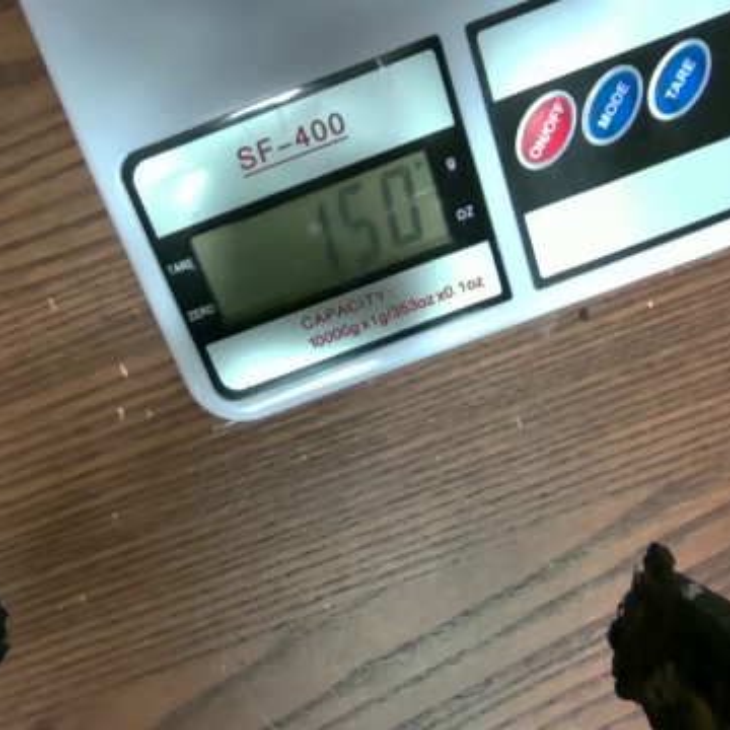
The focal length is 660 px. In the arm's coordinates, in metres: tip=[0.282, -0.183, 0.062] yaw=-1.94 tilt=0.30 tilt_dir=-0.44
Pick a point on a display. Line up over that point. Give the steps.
Display: pixel (307, 246)
Spot straight below the gripper: (315, 458)
Gap right in the picture ≈ -0.003 m
Gap up in the picture ≈ 0.051 m
Picture right, in the arm's axes = (cos(yaw), sin(yaw)) = (cos(-1.94), sin(-1.94)) = (-0.361, -0.933)
Picture up, in the arm's axes = (-sin(yaw), cos(yaw)) = (0.933, -0.361)
Move = gap right × picture right + gap up × picture up = -0.003 × (-0.361, -0.933) + 0.051 × (0.933, -0.361) = (0.049, -0.016) m
Target = tip + move = (0.282, -0.183) + (0.049, -0.016) = (0.331, -0.199) m
Length of the move = √(0.049² + (-0.016)²) = 0.052 m
Lined up before the move (within 0.02 m)? 0.052 ≥ 0.02, so no
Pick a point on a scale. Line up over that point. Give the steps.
Scale: pixel (396, 171)
Spot straight below the gripper: (315, 458)
Gap right in the picture ≈ 0.016 m
Gap up in the picture ≈ 0.067 m
Picture right, in the arm's axes = (cos(yaw), sin(yaw)) = (cos(-1.94), sin(-1.94)) = (-0.361, -0.933)
Picture up, in the arm's axes = (-sin(yaw), cos(yaw)) = (0.933, -0.361)
Move = gap right × picture right + gap up × picture up = 0.016 × (-0.361, -0.933) + 0.067 × (0.933, -0.361) = (0.057, -0.039) m
Target = tip + move = (0.282, -0.183) + (0.057, -0.039) = (0.339, -0.222) m
Length of the move = √(0.057² + (-0.039)²) = 0.069 m
Lined up before the move (within 0.02 m)? 0.069 ≥ 0.02, so no
